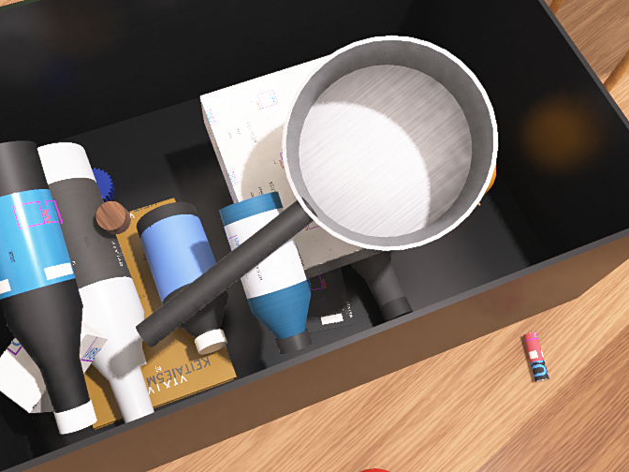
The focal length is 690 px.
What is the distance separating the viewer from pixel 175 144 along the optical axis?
2.680 ft

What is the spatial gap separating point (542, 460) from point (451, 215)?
1009 millimetres

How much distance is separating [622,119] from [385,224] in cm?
22.3

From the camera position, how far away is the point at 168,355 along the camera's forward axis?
70.4cm

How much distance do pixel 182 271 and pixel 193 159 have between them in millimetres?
186

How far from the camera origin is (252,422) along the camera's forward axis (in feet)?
2.16

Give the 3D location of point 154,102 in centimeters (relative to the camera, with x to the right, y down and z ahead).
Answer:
(-19.1, -15.9, 81.9)

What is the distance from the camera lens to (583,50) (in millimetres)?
925

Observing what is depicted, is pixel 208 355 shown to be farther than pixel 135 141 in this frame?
No

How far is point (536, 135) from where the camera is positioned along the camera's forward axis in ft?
2.42

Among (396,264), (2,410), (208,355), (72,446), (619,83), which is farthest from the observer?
(619,83)

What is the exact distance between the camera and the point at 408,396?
72.0 cm

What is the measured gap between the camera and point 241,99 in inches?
26.74

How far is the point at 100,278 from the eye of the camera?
2.131 feet

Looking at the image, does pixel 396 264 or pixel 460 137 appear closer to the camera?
pixel 460 137

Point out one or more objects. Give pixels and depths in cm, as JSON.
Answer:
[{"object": "battery", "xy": [535, 357], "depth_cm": 73.4}, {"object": "bottle", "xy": [182, 264], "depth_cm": 67.6}]

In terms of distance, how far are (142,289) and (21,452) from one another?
0.644 feet

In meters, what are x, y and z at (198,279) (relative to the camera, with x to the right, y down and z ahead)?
(-0.094, 0.035, 0.557)
